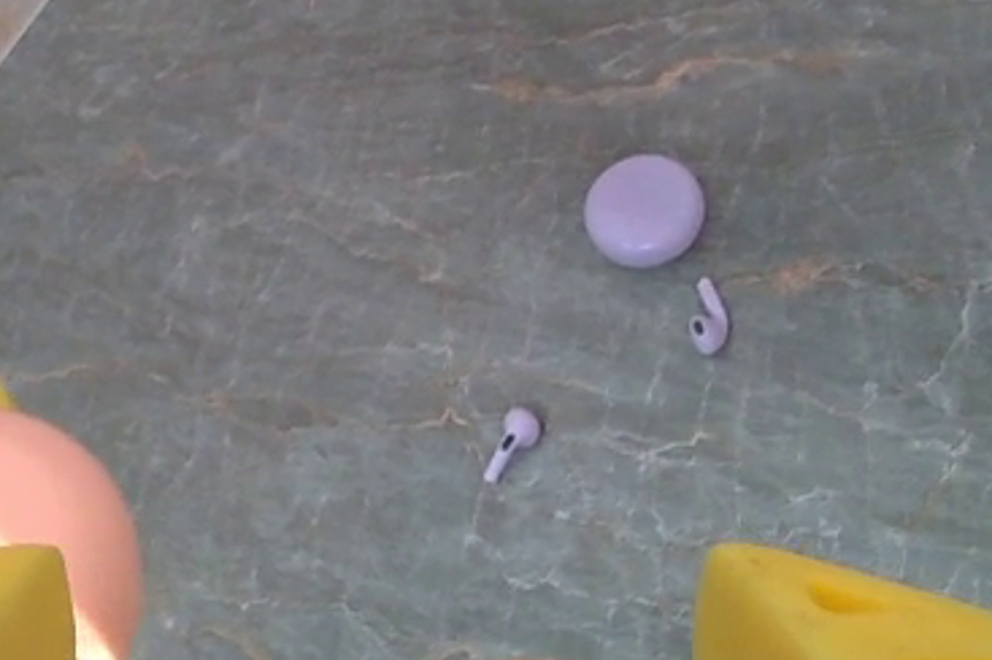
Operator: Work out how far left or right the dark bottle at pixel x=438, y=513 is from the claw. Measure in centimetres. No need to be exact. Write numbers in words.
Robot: not in the image
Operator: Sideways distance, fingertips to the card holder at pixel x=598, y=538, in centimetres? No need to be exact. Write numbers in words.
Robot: not found
Operator: Locate a lilac bud with one point.
Robot: x=512, y=442
